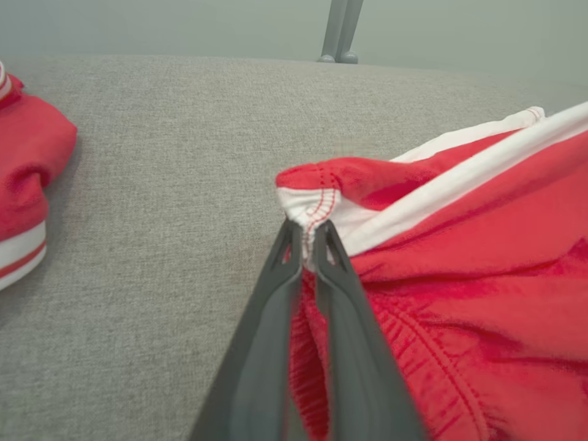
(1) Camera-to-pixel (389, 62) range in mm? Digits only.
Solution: 612
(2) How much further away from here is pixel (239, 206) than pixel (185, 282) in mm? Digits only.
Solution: 27
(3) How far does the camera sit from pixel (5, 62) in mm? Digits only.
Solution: 212
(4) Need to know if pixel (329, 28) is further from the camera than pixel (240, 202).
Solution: Yes.
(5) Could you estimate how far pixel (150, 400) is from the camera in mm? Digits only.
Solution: 103
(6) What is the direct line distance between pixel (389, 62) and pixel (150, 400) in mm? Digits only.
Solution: 691
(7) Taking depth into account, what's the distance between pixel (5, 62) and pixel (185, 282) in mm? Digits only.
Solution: 242
